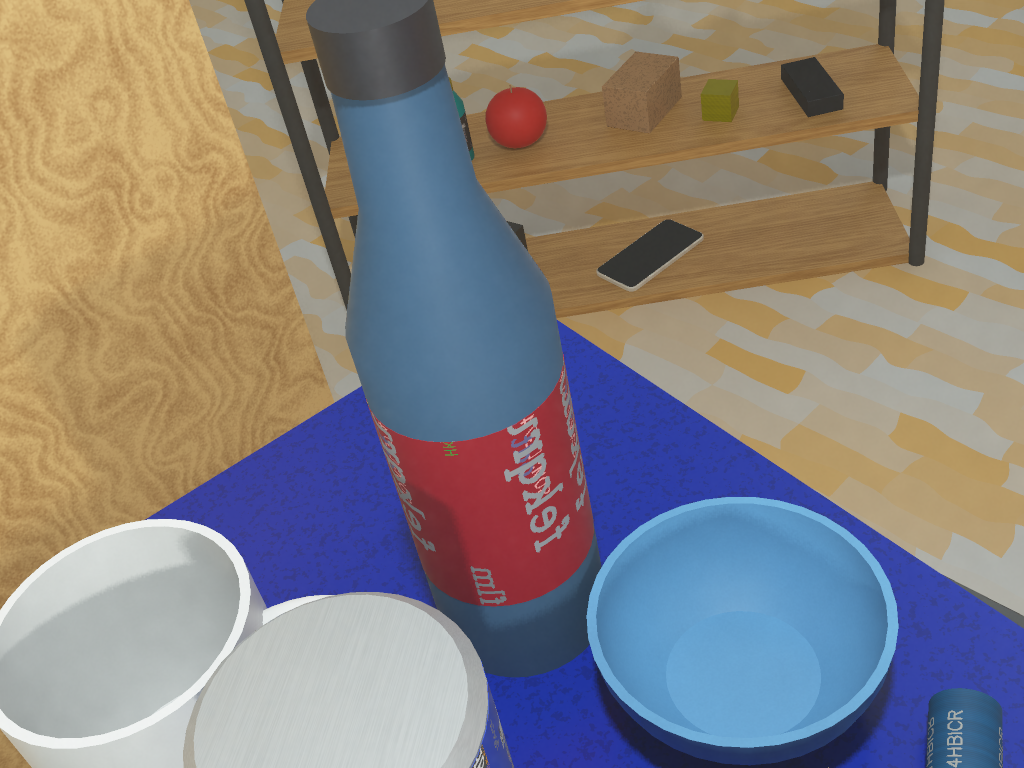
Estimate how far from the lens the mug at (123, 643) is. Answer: The camera is 39.8 centimetres from the mug at (123, 643).
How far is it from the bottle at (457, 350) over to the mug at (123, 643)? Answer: Straight line: 16.9 centimetres.
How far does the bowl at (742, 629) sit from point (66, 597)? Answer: I'd say 21.9 centimetres.
